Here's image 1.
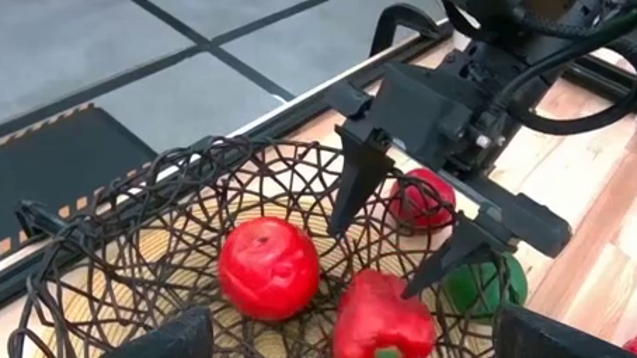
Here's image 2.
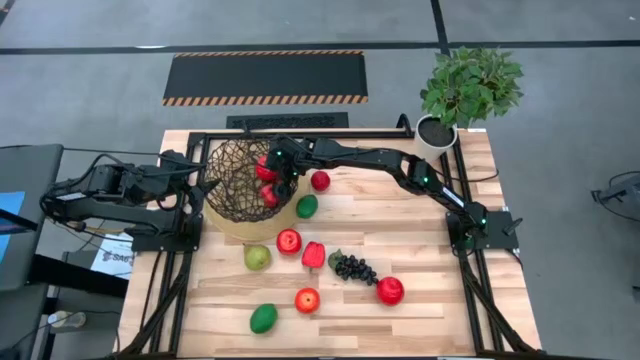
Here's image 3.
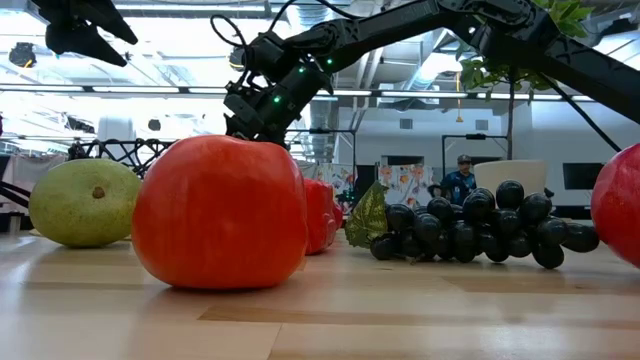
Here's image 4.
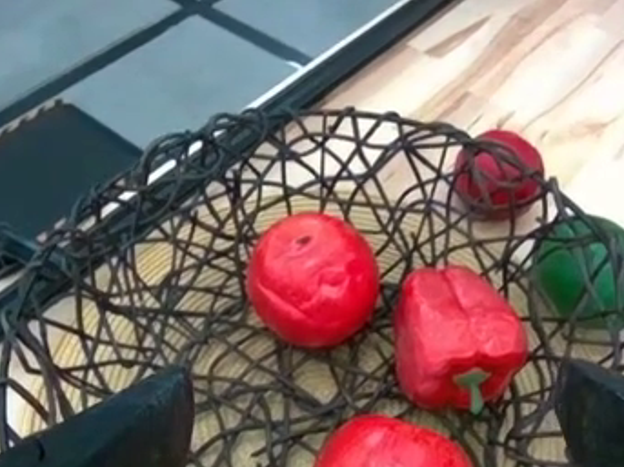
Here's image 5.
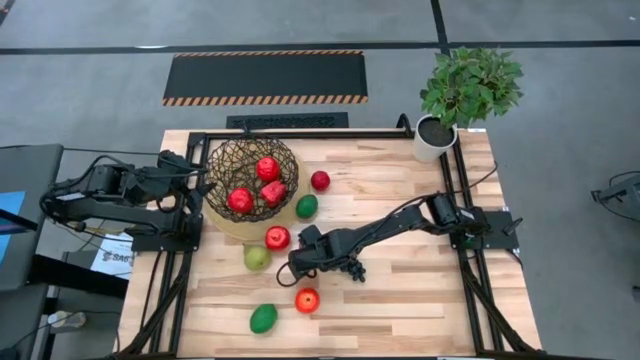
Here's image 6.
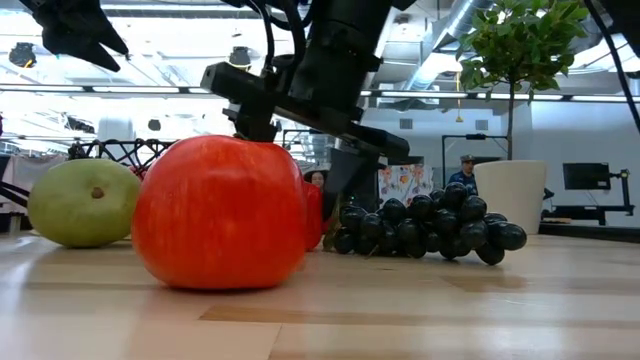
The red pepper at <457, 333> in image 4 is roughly 7.1 centimetres across.
